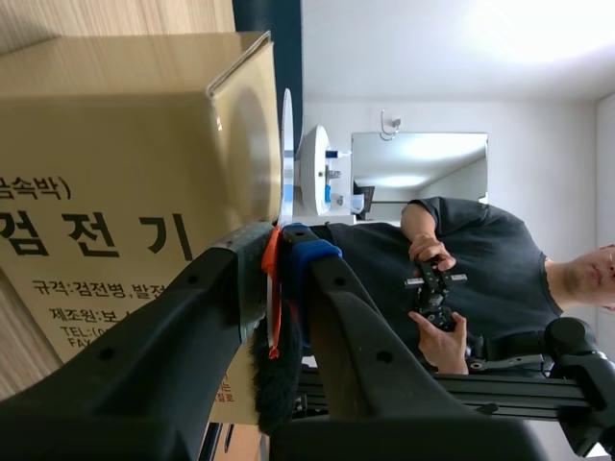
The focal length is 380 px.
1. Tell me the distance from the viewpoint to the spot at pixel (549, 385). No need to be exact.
about 77cm
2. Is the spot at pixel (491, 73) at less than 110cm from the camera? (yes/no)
no
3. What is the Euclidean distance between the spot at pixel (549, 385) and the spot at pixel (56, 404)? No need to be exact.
about 95cm
